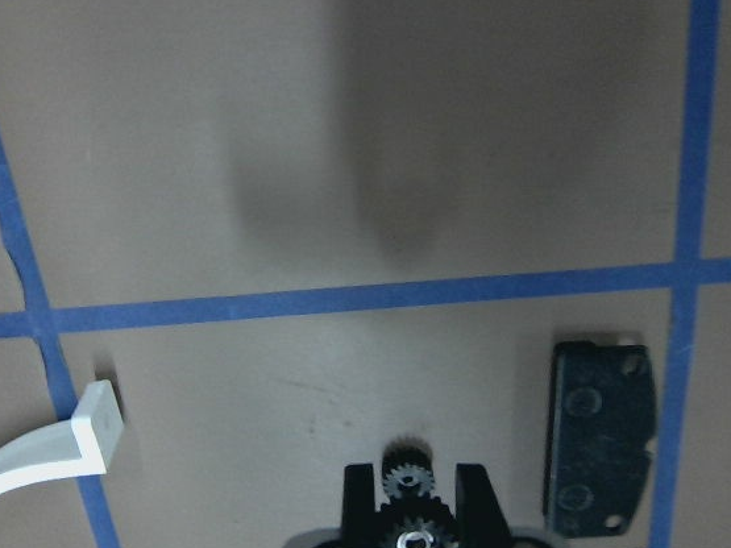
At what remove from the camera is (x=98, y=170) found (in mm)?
209

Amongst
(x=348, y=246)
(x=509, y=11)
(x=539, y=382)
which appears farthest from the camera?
(x=539, y=382)

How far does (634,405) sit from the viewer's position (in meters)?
0.236

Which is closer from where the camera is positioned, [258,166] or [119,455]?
[258,166]

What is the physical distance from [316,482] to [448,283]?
10.3 cm

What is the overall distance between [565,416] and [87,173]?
19.7cm

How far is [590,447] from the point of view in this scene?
0.241 m

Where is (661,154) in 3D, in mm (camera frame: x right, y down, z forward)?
(103, -42, 213)

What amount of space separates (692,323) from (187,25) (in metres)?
0.211

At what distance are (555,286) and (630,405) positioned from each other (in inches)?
2.23

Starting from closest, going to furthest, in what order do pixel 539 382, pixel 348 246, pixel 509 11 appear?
pixel 509 11 → pixel 348 246 → pixel 539 382

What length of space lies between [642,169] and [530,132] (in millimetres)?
43

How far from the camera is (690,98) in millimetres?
207

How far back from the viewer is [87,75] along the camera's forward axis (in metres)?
0.199

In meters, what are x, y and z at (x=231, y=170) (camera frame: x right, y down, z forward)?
(-0.046, -0.036, 0.211)

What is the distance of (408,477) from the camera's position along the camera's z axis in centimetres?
24.9

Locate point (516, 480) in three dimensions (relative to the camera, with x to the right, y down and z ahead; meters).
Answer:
(0.064, 0.088, 0.258)

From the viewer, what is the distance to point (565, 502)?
0.251m

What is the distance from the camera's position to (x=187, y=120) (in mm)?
205

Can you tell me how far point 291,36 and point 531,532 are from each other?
159 millimetres

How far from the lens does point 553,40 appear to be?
200 millimetres

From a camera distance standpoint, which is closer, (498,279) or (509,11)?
(509,11)
